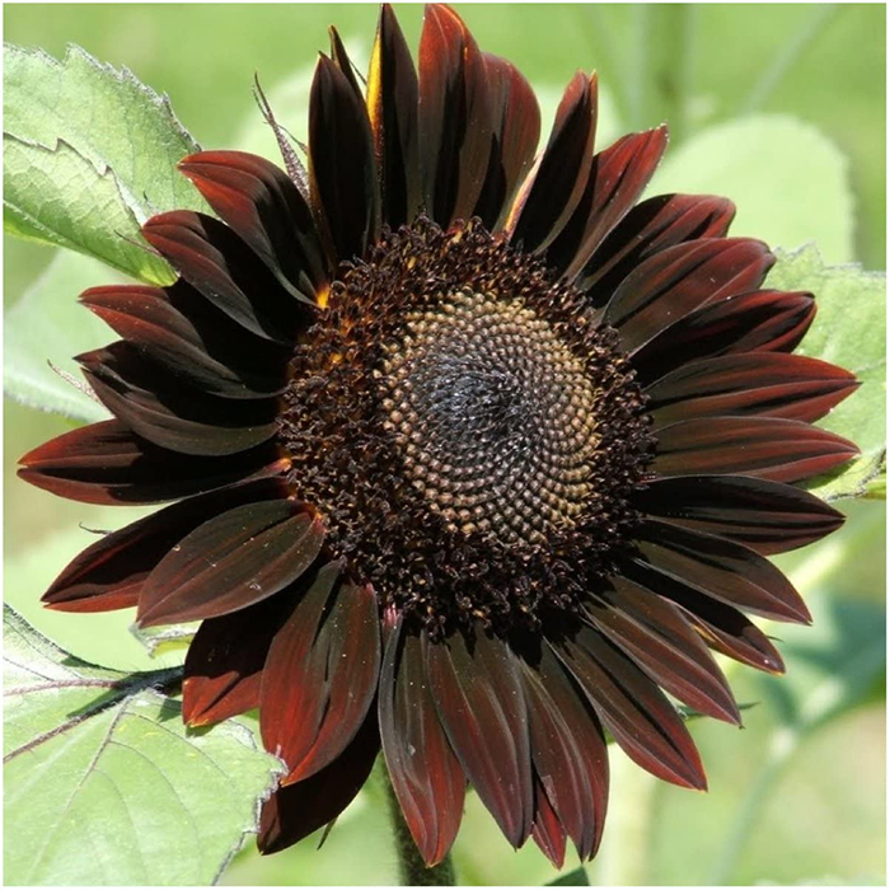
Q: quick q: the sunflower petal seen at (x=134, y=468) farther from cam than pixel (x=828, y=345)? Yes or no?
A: No.
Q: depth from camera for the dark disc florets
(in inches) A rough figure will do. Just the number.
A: 15
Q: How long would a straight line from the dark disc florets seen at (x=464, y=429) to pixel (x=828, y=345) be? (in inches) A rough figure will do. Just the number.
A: 4
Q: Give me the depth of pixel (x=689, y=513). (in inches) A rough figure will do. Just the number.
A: 15
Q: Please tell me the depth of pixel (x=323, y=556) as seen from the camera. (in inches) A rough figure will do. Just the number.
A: 14
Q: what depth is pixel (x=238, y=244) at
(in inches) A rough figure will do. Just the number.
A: 14
